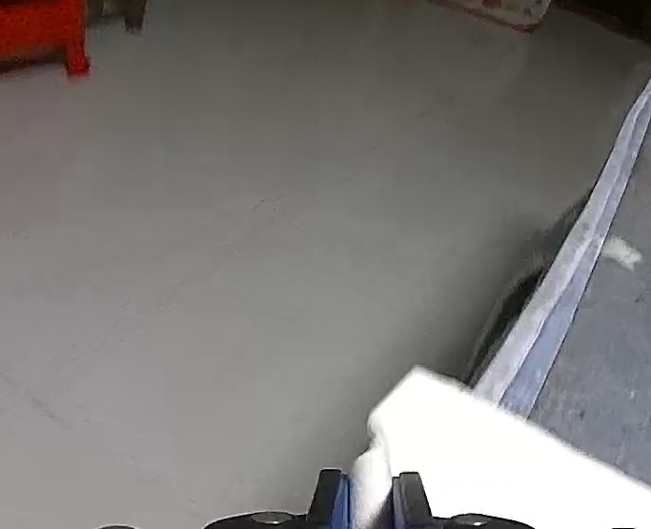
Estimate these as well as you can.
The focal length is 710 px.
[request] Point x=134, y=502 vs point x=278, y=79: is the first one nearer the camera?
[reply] Yes
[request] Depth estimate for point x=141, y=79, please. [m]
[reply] I'd say 1.84 meters.
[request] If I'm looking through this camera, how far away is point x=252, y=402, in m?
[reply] Maybe 1.07 meters.
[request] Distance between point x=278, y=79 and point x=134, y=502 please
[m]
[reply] About 1.46 meters, straight-line.
